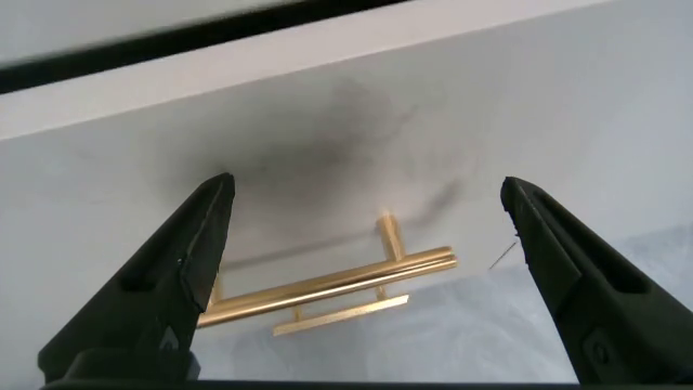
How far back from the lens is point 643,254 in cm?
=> Somewhere near 57.0cm.
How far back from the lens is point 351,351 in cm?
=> Somewhere near 56.7cm.
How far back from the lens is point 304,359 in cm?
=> Somewhere near 57.1cm.
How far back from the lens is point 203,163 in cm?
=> Somewhere near 12.9cm.
